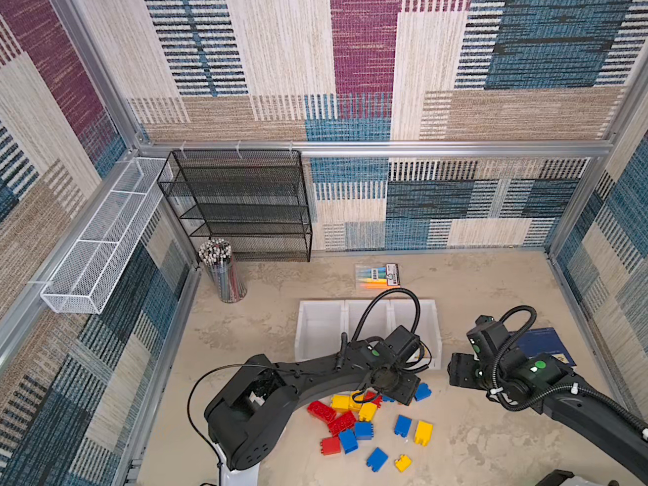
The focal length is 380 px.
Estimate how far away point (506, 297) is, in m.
1.113
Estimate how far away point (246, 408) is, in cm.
51.2
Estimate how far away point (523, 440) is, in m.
0.853
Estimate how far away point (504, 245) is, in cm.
126.2
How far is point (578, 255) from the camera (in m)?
1.144
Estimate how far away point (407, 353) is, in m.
0.733
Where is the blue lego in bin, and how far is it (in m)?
(350, 444), 0.832 m
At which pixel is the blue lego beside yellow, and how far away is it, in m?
(402, 425), 0.872 m
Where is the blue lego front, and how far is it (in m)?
(376, 460), 0.823 m
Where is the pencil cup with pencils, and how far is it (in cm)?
(216, 252), 97.6 cm
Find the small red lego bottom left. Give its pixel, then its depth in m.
(330, 445), 0.847 m
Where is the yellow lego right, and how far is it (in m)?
(424, 430), 0.843 m
